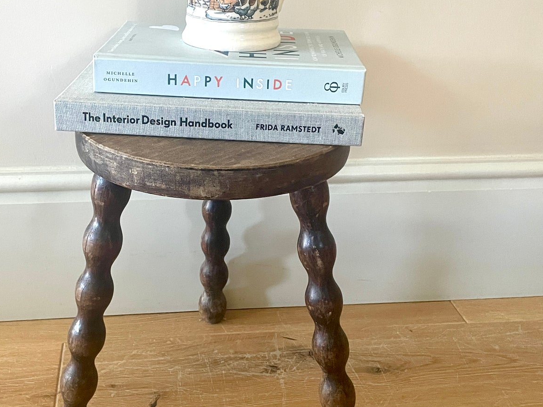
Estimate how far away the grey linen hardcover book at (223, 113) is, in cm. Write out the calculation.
Opposite edges: (56, 97), (364, 115)
Actual span ≈ 28.3 cm
Span in pixels = √((364 - 56)² + (115 - 97)²) = 309 px
Focal length ≈ 620 px
Depth = focal length × actual span / span in pixels = 620 × 28.3 / 309 = 56.8 cm
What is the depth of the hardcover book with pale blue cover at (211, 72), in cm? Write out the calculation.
Opposite edges: (93, 57), (366, 69)
Actual span ≈ 25.6 cm
Span in pixels = √((366 - 93)² + (69 - 57)²) = 273 px
Depth = focal length × actual span / span in pixels = 620 × 25.6 / 273 = 58.1 cm
